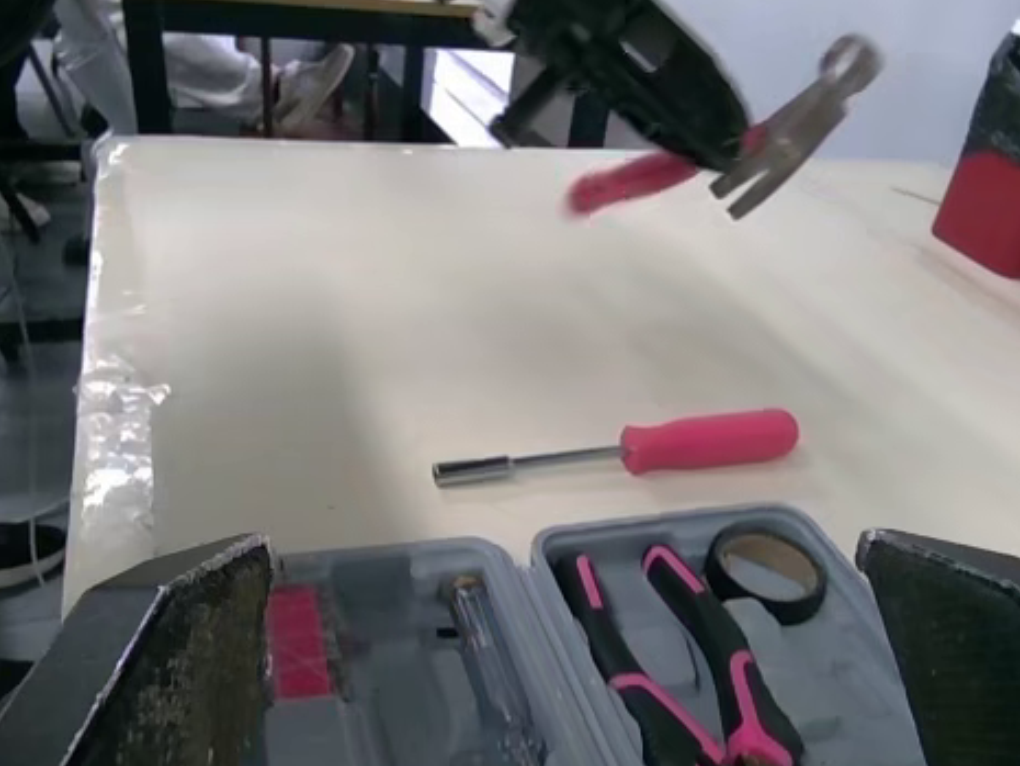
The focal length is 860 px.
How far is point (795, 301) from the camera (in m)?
0.539
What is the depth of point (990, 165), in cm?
60.2
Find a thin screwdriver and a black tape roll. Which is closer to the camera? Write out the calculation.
Thin screwdriver: at (707, 442), depth ≈ 36.8 cm
Black tape roll: at (755, 543), depth ≈ 31.7 cm
Compare the depths: 31.7 < 36.8
Closer: black tape roll
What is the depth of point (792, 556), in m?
0.316
